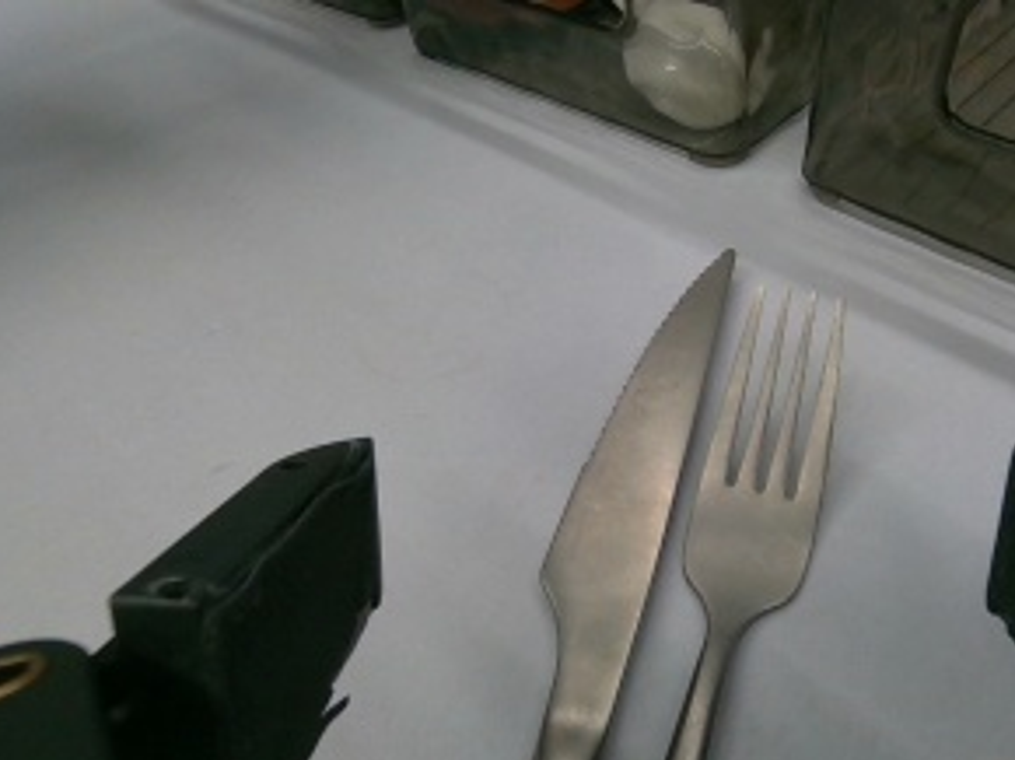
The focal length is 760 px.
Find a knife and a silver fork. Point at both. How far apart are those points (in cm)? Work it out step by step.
Knife: at (610, 530), depth: about 14.8 cm
Silver fork: at (750, 537), depth: about 14.5 cm
Offset in the image plane: about 2.7 cm
Depth offset = 14.8 - 14.5 = 0.3 cm
Distance = sqrt(offset in the image plane^2 + depth offset^2) = sqrt(2.7^2 + 0.3^2) = 2.7 cm
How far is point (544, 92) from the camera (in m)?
0.252
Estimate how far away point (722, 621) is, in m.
0.135
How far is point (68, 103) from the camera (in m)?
0.294
